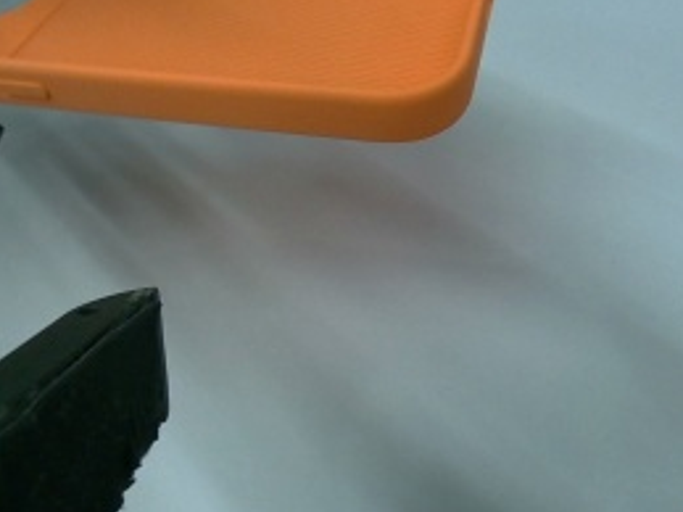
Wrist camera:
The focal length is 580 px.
Query: Less than 20 centimetres from the camera: is that where the spot at pixel (48, 30) is? Yes or no?
Result: yes
Query: Less than 9.2 centimetres from the camera: is that where the spot at pixel (336, 246) is? Yes or no?
Result: no
Query: Less than 8 centimetres from the camera: is that where the spot at pixel (3, 307) is? Yes or no?
Result: no
